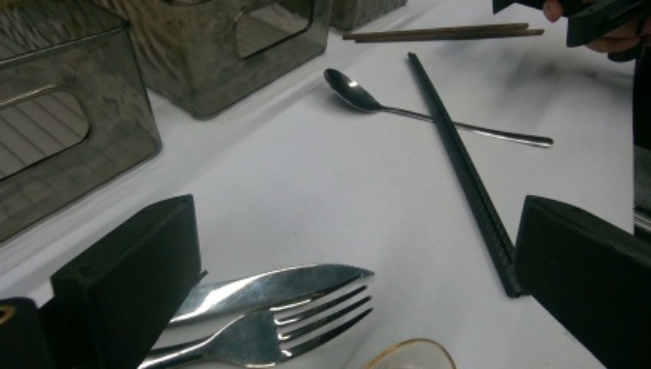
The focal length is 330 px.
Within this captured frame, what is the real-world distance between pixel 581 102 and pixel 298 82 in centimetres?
26.3

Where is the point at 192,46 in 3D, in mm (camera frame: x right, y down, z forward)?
(-76, -79, 190)

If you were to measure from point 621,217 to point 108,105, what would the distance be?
30.7cm

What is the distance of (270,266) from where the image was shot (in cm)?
16.4

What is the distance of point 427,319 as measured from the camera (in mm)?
155

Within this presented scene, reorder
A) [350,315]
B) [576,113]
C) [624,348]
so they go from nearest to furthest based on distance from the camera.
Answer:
[624,348] → [350,315] → [576,113]

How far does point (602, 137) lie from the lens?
273 millimetres

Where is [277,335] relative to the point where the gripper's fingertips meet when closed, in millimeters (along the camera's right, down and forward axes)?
(-30, 56, 27)

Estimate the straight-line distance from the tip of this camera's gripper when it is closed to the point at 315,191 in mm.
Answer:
87

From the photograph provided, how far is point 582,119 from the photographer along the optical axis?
0.288 metres

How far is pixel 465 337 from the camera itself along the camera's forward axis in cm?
15.2

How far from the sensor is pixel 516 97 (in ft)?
0.986

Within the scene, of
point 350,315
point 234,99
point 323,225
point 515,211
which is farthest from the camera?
point 234,99

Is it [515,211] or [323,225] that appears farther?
[515,211]

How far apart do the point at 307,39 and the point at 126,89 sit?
15.8 centimetres

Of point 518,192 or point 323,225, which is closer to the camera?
point 323,225

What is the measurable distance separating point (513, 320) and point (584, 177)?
5.55 inches

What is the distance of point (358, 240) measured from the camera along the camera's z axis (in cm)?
18.0

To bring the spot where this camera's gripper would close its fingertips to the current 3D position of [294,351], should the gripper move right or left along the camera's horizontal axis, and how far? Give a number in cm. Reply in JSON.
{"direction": "left", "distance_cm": 2.3}

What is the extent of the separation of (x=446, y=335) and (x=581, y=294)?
94 millimetres

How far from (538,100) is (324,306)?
0.911 feet

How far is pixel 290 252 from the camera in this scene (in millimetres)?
170

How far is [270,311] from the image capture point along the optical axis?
146mm

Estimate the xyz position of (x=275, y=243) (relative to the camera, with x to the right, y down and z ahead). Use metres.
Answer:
(-0.026, 0.030, 0.172)

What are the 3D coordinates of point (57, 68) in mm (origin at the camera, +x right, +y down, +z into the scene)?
(-109, -47, 134)

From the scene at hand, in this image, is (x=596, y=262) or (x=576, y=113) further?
(x=576, y=113)

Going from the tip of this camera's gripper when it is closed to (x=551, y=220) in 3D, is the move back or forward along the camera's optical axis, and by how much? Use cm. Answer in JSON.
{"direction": "back", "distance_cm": 3.9}
